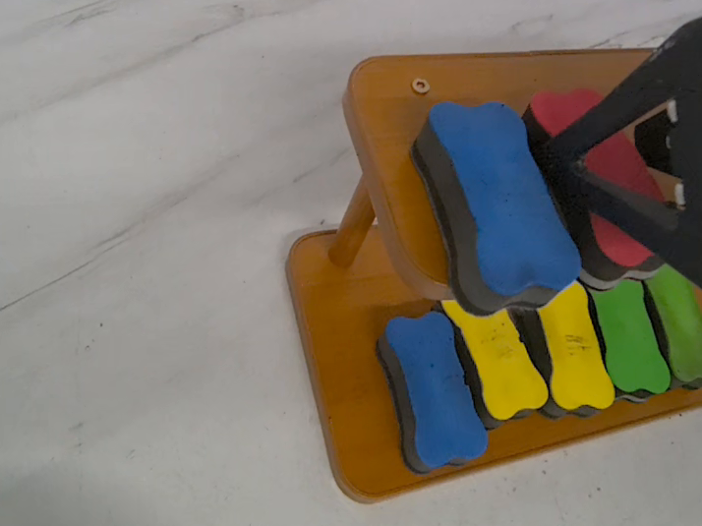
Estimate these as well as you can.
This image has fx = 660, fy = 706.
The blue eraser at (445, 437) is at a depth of 310 mm.
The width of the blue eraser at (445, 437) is 36 mm.
